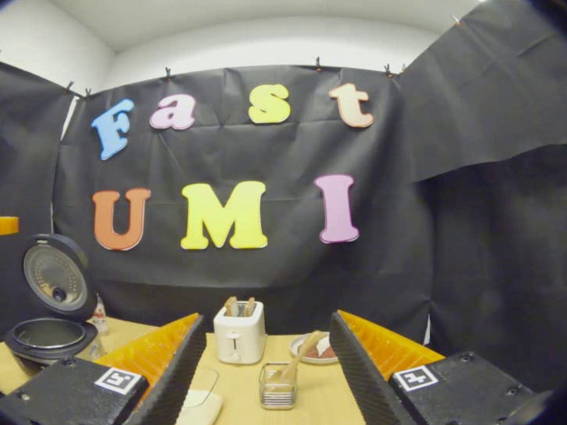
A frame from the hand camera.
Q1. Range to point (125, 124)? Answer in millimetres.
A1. It's roughly 991 mm from the lens.

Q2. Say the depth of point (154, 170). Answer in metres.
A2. 0.98 m.

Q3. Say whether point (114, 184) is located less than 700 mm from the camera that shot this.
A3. No.

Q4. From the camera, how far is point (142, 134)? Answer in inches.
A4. Its depth is about 39 in.

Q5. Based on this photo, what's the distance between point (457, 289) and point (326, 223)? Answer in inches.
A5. Straight line: 25 in.

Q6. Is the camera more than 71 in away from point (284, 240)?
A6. No.

